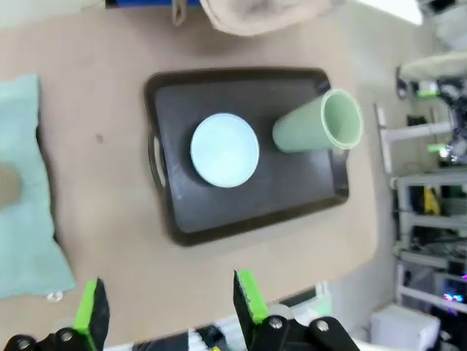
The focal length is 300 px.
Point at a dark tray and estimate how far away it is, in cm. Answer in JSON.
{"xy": [285, 195], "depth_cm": 56.2}
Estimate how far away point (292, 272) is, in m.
0.577
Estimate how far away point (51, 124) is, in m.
0.444
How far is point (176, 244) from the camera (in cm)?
50.7
